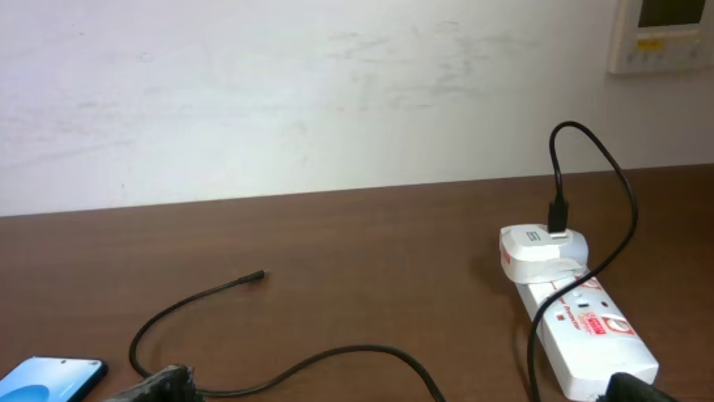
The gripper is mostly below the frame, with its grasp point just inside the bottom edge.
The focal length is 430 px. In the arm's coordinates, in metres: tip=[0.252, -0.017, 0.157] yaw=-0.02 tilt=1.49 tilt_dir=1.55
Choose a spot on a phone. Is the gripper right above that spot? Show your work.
Phone: pixel (33, 398)
Where the gripper would land: below the picture
Error right in the picture: about -0.279 m
Error up in the picture: about 0.139 m
Picture right, in the arm's axes = (cos(yaw), sin(yaw)) = (cos(-0.02), sin(-0.02)) = (1.000, -0.020)
Picture up, in the arm's axes = (-sin(yaw), cos(yaw)) = (0.020, 1.000)
Move = error right * picture right + error up * picture up = -0.279 * (1.000, -0.020) + 0.139 * (0.020, 1.000) = (-0.276, 0.145) m
Target = tip + move = (0.252, -0.017) + (-0.276, 0.145) = (-0.024, 0.128) m
Distance to move = sqrt((-0.276)^2 + 0.145^2) = 0.312 m
Lined up (within 0.02 m)? 0.312 >= 0.02, so no
